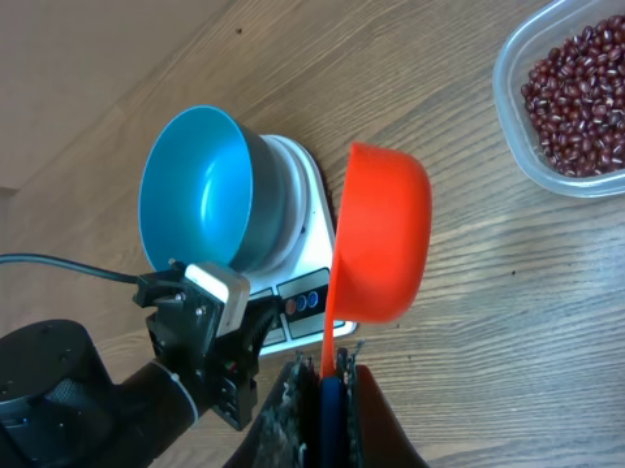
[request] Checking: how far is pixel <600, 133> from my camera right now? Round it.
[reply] Roughly 24 centimeters from the viewpoint.
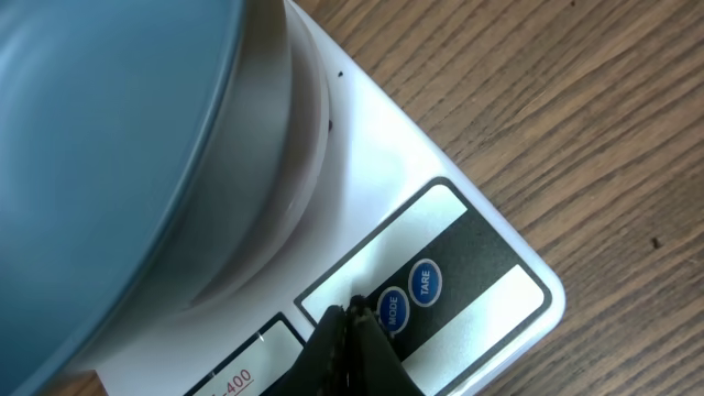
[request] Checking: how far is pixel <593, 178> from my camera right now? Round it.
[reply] Roughly 13 centimeters from the viewpoint.
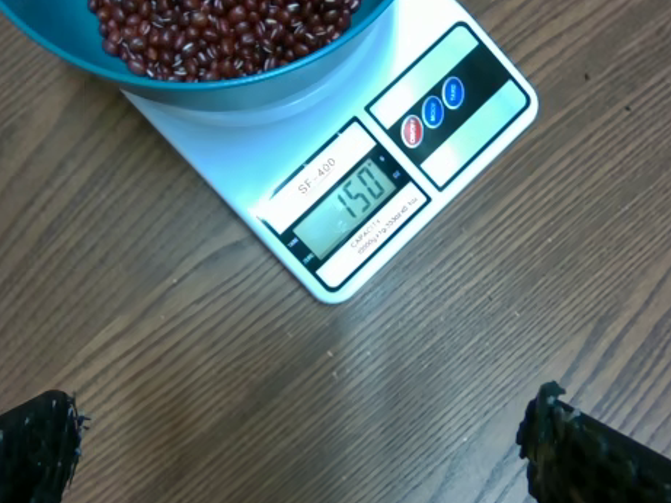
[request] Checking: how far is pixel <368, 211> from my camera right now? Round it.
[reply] Roughly 23 centimeters from the viewpoint.
